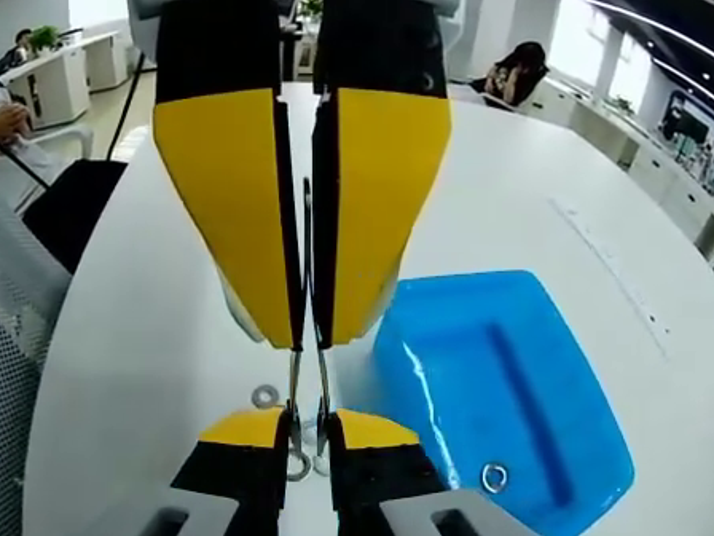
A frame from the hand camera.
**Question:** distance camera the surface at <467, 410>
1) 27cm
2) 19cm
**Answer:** 2

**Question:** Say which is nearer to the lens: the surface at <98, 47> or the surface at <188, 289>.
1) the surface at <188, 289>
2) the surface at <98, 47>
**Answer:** 1

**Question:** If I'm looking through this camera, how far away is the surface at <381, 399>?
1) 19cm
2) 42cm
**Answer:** 1

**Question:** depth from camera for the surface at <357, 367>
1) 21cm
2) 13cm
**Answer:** 1

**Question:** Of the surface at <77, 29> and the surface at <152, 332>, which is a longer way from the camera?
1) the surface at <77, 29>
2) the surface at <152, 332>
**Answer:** 1

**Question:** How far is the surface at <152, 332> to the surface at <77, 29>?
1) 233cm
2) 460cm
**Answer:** 2

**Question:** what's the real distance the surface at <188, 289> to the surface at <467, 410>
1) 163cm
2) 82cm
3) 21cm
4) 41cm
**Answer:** 3

